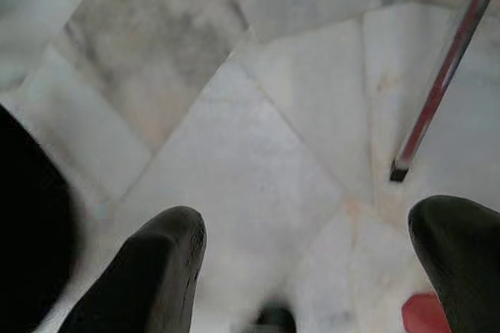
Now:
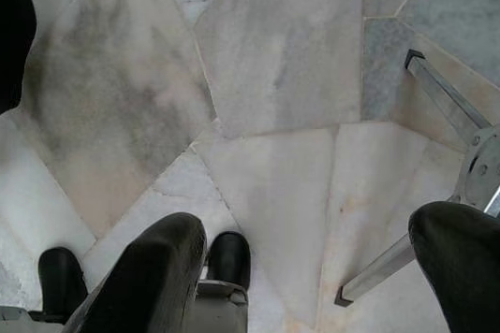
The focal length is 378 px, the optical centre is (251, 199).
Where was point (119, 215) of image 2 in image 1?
[172, 128]
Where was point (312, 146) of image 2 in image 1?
[340, 36]
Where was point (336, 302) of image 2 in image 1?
[392, 178]
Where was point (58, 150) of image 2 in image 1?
[112, 81]
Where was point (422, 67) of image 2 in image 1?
out of view
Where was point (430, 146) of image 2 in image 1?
[453, 16]
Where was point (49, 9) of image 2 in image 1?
out of view
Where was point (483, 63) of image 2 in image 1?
out of view
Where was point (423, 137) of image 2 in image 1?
[445, 8]
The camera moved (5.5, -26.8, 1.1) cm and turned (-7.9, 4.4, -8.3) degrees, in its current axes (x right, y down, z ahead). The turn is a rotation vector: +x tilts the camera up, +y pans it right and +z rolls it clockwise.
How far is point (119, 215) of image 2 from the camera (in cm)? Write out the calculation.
Same point in image 1: (172, 128)
Lens distortion: small
Without the rotation = (172, 128) rotated by (7.9, -4.4, 8.3) degrees = (153, 57)
Disparity in y = 57 - 215 = -158 px
Pixels from centre = 57 - 199 = -142 px
Depth = (focal length * move down - pixels from centre * move ahead) / disparity = (378 * (-26.8) - (-142) * 1.1) / (-158) = (-10130.4 - (-156.2)) / (-158) = -9974.2 / (-158) = 63.1 cm
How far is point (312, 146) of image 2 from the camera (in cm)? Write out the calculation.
Same point in image 1: (340, 36)
Lens distortion: small
Without the rotation = (340, 36) rotated by (7.9, -4.4, 8.3) degrees = (343, -13)
Disparity in y = -13 - 146 = -159 px
Pixels from centre = -13 - 199 = -212 px
Depth = (focal length * move down - pixels from centre * move ahead) / disparity = (378 * (-26.8) - (-212) * 1.1) / (-159) = (-10130.4 - (-233.2)) / (-159) = -9897.2 / (-159) = 62.2 cm
